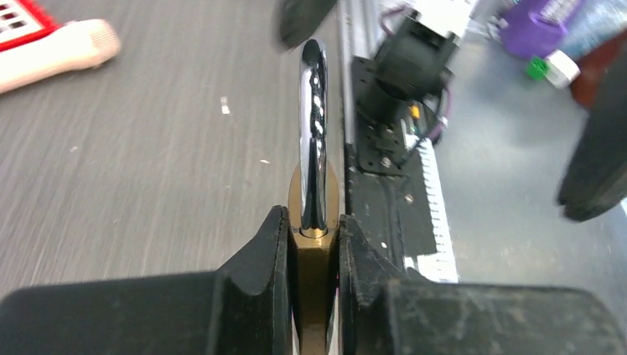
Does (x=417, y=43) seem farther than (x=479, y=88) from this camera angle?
No

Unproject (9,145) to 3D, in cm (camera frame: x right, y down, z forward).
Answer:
(-29.5, -3.1, 36.0)

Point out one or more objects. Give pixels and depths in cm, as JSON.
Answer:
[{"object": "chrome shackle", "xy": [313, 127], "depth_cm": 9.4}, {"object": "brass padlock", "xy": [314, 301], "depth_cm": 11.5}]

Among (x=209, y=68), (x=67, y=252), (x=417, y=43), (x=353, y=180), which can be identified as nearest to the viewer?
(x=67, y=252)

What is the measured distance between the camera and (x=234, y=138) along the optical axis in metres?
0.43

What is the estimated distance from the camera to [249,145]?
433 millimetres

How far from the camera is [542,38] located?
64.8cm

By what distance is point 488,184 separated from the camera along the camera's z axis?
1.652 feet

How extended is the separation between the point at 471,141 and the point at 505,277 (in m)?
0.20

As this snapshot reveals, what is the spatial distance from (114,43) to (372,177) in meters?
0.34

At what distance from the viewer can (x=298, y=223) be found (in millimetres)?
108

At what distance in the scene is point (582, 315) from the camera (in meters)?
0.03

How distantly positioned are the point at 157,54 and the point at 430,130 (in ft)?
1.25

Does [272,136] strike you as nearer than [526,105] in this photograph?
Yes

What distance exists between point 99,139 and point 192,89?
0.395 feet

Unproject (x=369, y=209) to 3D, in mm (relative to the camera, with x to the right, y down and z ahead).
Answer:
(67, 39, 431)

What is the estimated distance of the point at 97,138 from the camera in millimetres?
387

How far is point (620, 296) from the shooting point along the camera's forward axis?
1.540 ft
